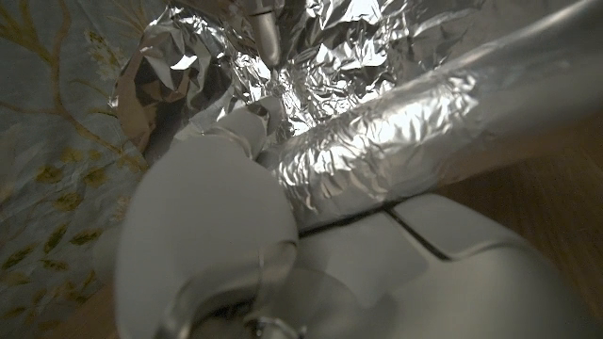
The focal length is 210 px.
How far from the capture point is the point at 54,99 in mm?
335

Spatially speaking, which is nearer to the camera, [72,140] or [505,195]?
[505,195]

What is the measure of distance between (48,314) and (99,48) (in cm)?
42.5

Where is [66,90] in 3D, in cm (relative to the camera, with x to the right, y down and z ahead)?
(-38.4, -12.8, 34.8)

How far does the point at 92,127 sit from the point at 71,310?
28.5 centimetres

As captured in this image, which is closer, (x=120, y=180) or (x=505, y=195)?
(x=505, y=195)

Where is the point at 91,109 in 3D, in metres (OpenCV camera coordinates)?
(-0.367, -0.107, 0.374)

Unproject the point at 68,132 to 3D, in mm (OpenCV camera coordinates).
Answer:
(-377, -64, 345)

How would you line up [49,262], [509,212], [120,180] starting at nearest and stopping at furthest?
[509,212], [49,262], [120,180]

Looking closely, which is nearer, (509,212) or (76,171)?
(509,212)

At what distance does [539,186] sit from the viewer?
185 millimetres

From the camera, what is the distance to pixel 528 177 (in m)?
0.20

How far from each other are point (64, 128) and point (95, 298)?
0.27 metres

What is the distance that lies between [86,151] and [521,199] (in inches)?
23.28

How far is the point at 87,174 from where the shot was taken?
361mm

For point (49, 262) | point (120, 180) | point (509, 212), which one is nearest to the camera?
point (509, 212)

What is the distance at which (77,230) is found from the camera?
0.35 meters

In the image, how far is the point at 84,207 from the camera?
0.36m

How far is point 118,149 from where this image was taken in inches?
15.80

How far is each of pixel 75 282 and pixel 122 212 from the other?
11.7 cm

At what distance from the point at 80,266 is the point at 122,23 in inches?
17.38

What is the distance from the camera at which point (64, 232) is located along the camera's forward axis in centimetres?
33.5

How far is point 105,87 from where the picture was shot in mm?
395
